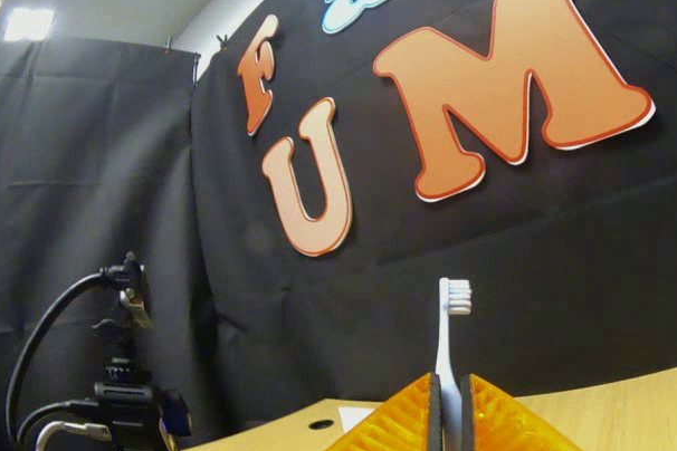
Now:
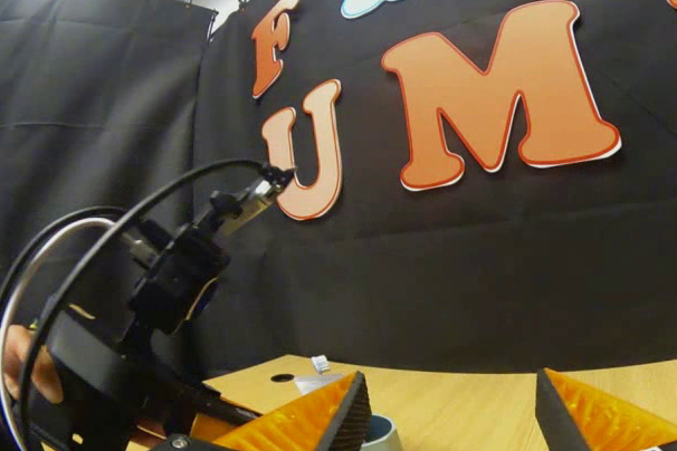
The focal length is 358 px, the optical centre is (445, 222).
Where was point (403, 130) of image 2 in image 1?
[410, 136]
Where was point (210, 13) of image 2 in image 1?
[192, 57]
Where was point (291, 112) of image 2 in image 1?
[288, 141]
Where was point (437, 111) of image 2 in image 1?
[443, 108]
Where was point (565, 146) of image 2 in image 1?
[594, 121]
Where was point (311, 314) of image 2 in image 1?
[342, 354]
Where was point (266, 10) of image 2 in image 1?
[247, 43]
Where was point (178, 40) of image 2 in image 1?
[163, 86]
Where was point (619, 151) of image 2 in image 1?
[654, 115]
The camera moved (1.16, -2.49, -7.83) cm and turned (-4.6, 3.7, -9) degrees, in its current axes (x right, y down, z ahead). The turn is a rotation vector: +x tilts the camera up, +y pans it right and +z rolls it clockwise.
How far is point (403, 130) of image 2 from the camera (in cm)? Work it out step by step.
Same point in image 1: (410, 136)
Lens distortion: too large to triangulate
Depth by eye ~ 62.7 cm
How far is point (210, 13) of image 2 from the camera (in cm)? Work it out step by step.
Same point in image 1: (192, 57)
Lens distortion: too large to triangulate
Depth by eye ~ 94.3 cm
